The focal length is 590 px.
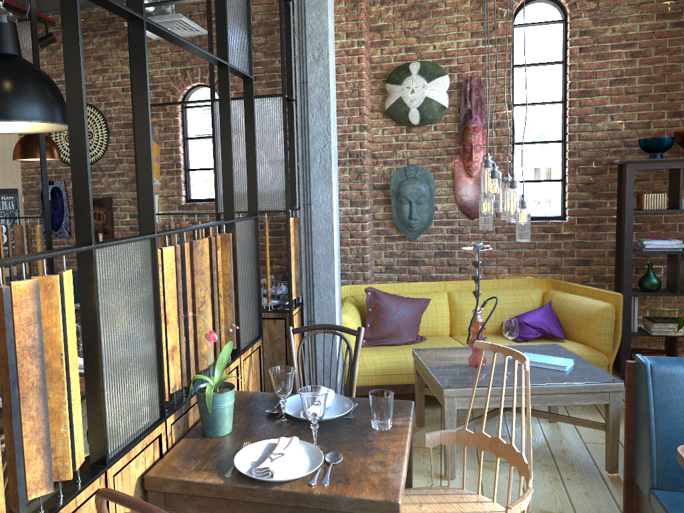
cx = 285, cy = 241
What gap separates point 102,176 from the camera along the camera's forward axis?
224 inches

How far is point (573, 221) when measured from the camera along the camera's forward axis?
15.3ft

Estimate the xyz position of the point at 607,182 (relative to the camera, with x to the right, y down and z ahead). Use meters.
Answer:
(2.49, -0.46, 4.56)

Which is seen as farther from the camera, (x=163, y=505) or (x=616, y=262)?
(x=616, y=262)

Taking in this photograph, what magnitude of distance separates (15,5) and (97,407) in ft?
15.5

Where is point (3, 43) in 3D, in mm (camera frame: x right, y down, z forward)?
(-1199, -840, 2495)

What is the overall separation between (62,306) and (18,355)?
17 cm

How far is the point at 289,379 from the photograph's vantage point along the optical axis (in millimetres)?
2049

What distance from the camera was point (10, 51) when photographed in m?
2.51

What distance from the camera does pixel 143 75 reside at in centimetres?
181

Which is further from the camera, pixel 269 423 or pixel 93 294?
pixel 269 423

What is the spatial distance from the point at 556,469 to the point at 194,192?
148 inches

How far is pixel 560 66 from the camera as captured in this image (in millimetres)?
4685

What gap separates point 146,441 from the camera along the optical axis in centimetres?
179

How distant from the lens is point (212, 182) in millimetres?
5530

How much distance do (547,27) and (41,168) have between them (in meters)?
3.96

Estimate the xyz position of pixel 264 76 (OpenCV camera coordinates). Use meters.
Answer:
(-0.19, -1.45, 5.18)

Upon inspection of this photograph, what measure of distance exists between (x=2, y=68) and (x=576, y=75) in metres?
4.06

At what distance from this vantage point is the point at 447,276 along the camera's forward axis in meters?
4.94

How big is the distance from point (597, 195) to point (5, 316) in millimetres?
4545

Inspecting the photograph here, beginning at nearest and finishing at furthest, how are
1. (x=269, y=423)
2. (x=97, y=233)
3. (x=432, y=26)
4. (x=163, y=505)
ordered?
(x=163, y=505) < (x=269, y=423) < (x=432, y=26) < (x=97, y=233)

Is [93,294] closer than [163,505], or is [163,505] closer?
[93,294]

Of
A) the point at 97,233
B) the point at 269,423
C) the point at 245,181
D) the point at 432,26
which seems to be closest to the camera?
the point at 269,423
